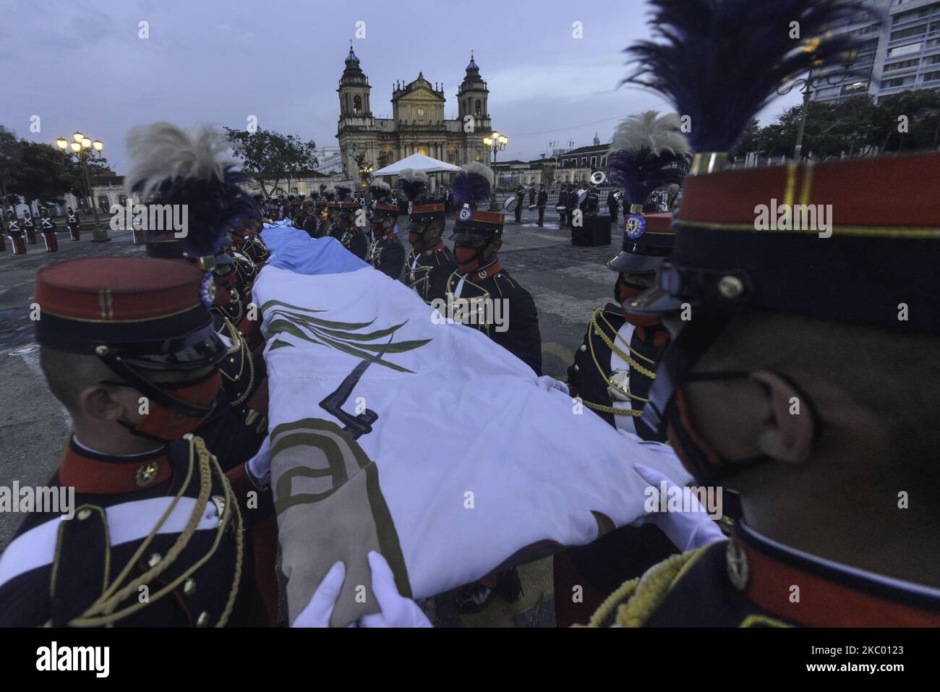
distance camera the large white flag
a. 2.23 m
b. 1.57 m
b.
